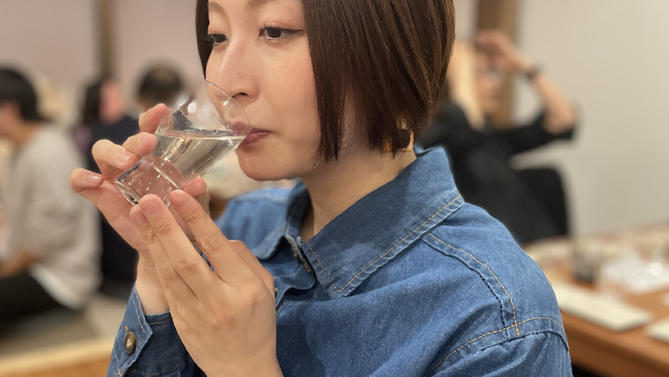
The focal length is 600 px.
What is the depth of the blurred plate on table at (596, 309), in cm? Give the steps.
Endpoints: (552, 285), (646, 322)
Physical size ≈ 28.5 cm
Size in pixels = √((646 − 552)² + (322 − 285)²) = 101 px
Depth = focal length × physical size / size in pixels = 600 × 28.5 / 101 = 169.3 cm
